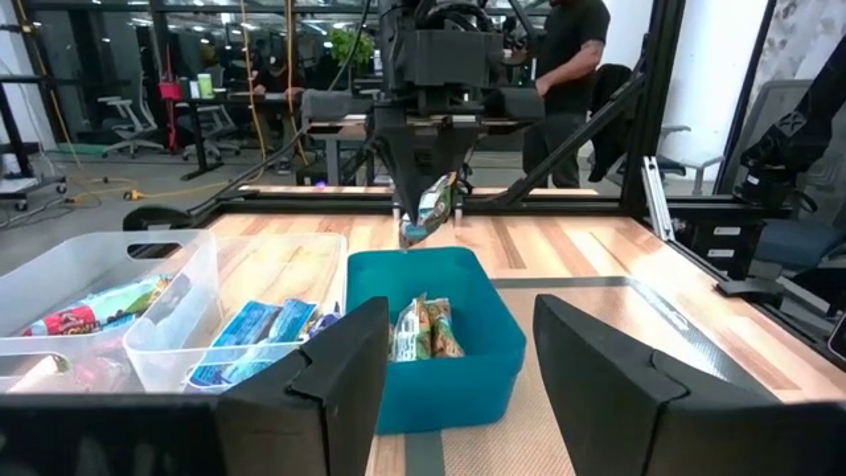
The side offset from the fingertips to the Chewy bar near 245,329 works out to 16.9 cm left.
Only counting the approach direction, the Chewy bar near 245,329 is forward of the fingertip plane by 22.6 cm.
In end-effector coordinates, the vertical delta from the gripper's pointing axis to the Chewy bar near 245,329 is 14.3 cm down.
